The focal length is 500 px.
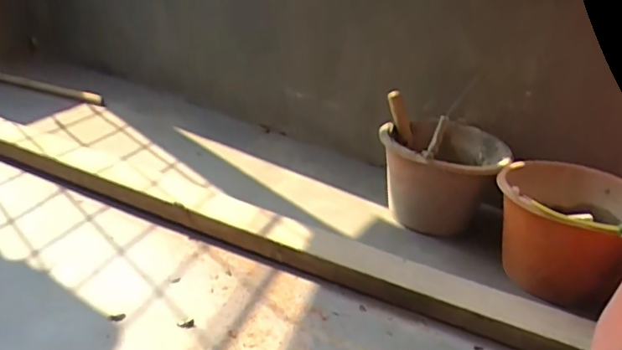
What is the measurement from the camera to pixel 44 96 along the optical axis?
1.415 m

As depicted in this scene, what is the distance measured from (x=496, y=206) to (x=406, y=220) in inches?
7.57

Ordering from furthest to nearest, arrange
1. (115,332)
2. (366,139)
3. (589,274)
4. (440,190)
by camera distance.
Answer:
(366,139)
(440,190)
(589,274)
(115,332)

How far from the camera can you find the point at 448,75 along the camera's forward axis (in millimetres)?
1064

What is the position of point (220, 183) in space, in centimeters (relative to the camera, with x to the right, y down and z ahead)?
(-23.5, 2.3, 128.8)

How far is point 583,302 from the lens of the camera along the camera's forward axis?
0.854m

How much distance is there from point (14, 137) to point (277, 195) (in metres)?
0.616

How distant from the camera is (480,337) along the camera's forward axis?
2.675 feet

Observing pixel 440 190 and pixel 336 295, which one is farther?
pixel 440 190

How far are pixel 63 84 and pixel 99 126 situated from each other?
482 mm

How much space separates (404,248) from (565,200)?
0.346 metres

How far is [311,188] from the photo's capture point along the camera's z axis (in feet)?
3.958

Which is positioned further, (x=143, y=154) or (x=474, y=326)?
(x=143, y=154)

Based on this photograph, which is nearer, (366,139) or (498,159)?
(498,159)

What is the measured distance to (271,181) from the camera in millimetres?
1241

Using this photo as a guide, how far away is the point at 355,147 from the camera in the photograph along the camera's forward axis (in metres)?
1.309

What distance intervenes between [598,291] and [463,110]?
1.545ft

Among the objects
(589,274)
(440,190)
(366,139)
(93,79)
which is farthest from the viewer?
(93,79)

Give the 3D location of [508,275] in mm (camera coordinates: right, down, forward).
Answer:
(396, 201, 1000)

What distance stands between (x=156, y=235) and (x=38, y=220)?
9.87 inches

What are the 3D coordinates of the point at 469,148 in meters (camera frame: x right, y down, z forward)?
(0.369, -0.062, 1.165)

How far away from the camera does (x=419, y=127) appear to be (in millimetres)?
1149

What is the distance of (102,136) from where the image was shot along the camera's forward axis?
131.0cm
